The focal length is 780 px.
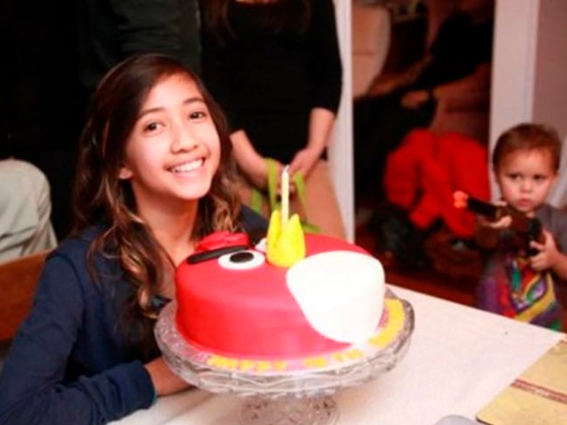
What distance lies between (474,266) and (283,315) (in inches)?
98.6

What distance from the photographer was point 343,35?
257cm

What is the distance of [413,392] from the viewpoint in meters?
1.08

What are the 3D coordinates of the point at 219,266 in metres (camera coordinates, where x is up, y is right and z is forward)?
(-0.06, -0.08, 0.94)

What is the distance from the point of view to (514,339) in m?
1.21

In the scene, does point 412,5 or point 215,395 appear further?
point 412,5

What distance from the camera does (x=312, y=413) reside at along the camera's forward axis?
102 centimetres

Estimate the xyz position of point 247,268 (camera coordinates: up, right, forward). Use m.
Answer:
(-0.07, -0.04, 0.92)

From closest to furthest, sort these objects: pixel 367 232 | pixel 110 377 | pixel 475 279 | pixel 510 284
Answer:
1. pixel 110 377
2. pixel 510 284
3. pixel 475 279
4. pixel 367 232

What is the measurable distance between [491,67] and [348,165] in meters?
0.99

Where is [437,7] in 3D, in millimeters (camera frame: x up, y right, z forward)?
(1000, 749, 3794)

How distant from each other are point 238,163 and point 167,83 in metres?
0.88

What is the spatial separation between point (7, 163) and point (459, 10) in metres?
2.53

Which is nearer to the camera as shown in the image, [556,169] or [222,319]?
[222,319]

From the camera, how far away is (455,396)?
3.49ft

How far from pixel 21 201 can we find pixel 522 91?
2.04 metres

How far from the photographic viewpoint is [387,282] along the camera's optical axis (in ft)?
10.7

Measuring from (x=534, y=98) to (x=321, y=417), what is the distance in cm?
234

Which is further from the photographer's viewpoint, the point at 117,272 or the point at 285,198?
the point at 117,272

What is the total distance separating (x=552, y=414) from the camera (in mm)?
987

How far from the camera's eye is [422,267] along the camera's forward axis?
11.2ft

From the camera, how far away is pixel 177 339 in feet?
3.09

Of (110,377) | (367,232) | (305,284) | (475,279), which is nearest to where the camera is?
(305,284)
